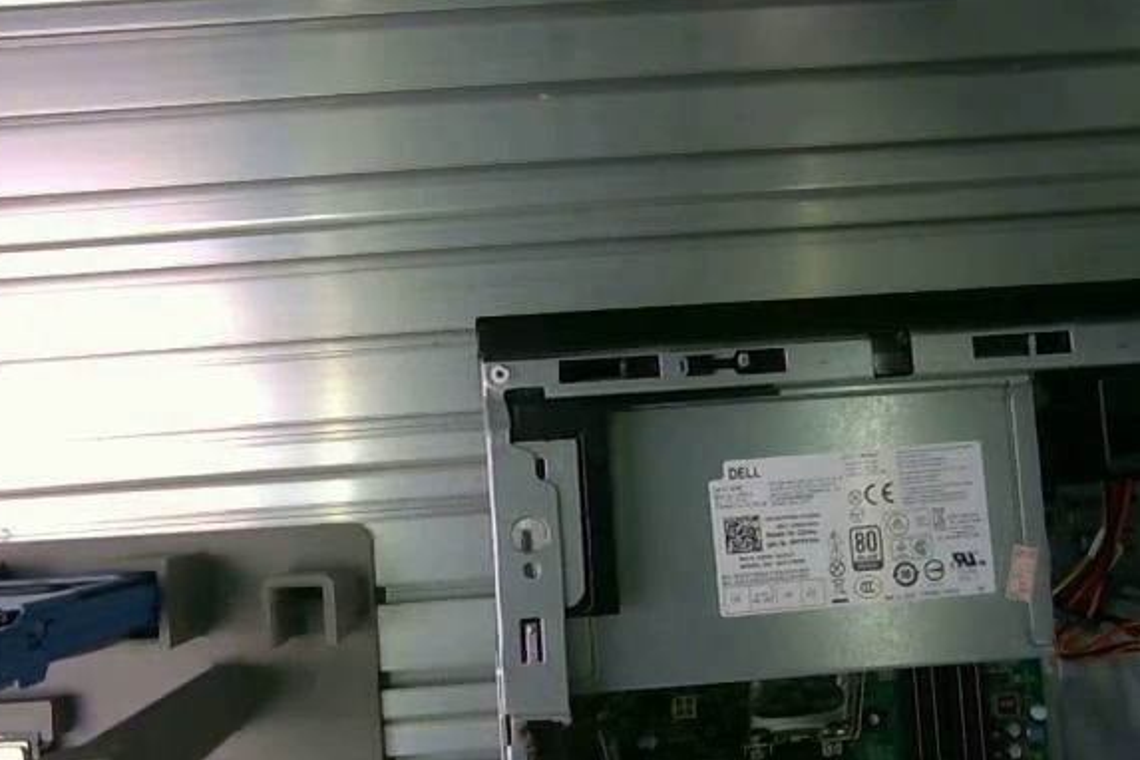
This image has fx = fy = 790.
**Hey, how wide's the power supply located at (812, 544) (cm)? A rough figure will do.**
8 centimetres

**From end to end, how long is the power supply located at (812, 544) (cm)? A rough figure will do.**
12 centimetres

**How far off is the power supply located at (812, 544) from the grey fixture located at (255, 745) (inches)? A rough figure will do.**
11 inches

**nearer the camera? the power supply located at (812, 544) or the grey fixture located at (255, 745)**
the power supply

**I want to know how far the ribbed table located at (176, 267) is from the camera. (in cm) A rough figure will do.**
38 centimetres

